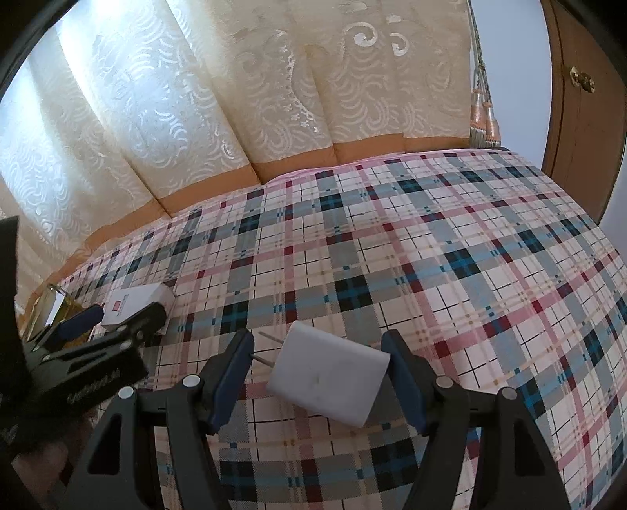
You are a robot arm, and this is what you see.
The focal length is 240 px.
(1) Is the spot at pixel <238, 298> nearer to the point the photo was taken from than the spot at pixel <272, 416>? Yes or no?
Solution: no
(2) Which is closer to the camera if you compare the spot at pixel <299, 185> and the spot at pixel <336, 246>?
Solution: the spot at pixel <336, 246>
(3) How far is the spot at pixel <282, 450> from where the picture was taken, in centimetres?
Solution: 9.9 cm
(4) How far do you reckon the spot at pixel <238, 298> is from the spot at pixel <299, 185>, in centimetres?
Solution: 15.1 cm
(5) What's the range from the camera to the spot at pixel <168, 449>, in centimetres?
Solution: 10.1 cm
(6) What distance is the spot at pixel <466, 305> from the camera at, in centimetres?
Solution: 13.0 cm
